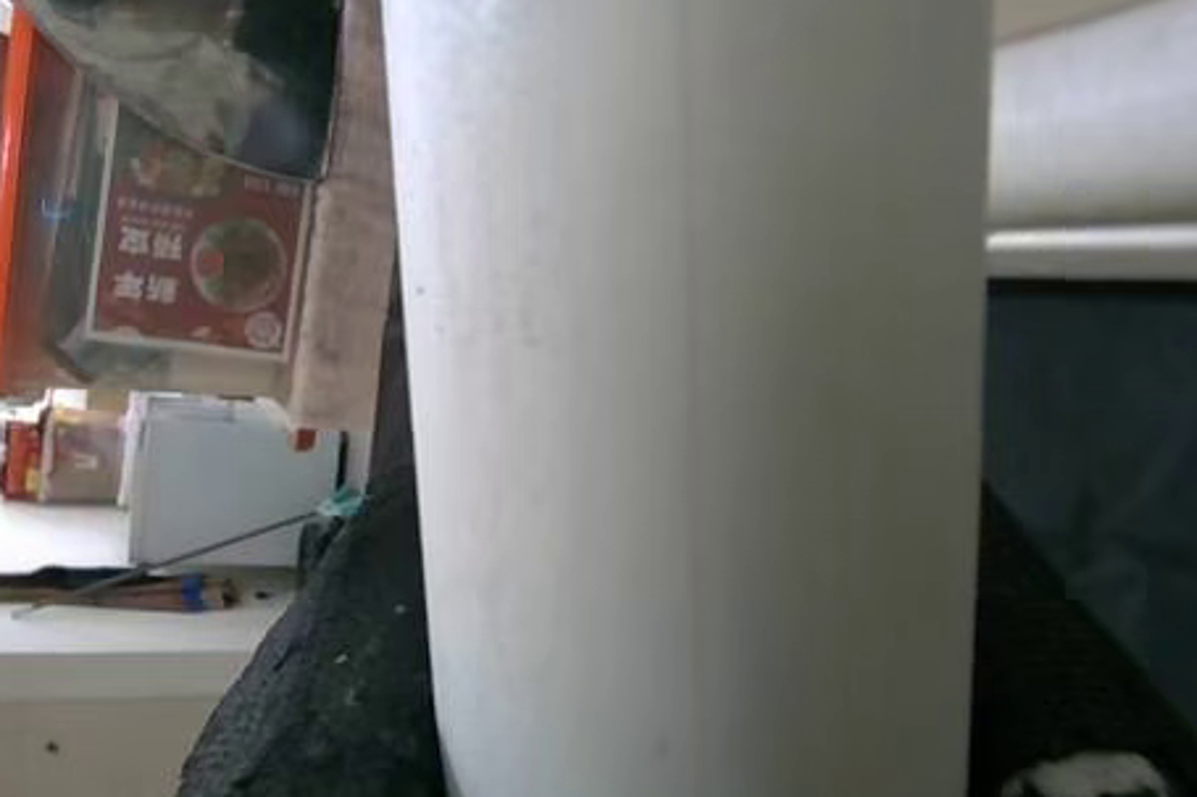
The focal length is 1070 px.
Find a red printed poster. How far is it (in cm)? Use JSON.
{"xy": [201, 232], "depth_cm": 94.7}
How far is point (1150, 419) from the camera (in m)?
0.18
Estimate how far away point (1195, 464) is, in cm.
17.2
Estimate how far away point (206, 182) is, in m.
0.94
